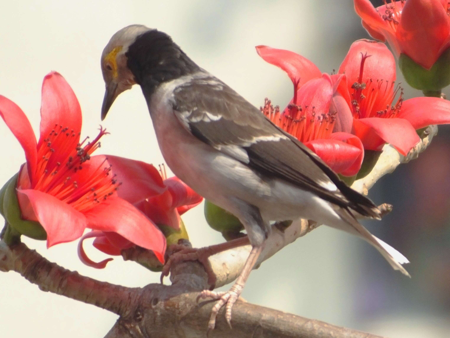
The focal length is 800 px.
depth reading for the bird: 20.8 inches
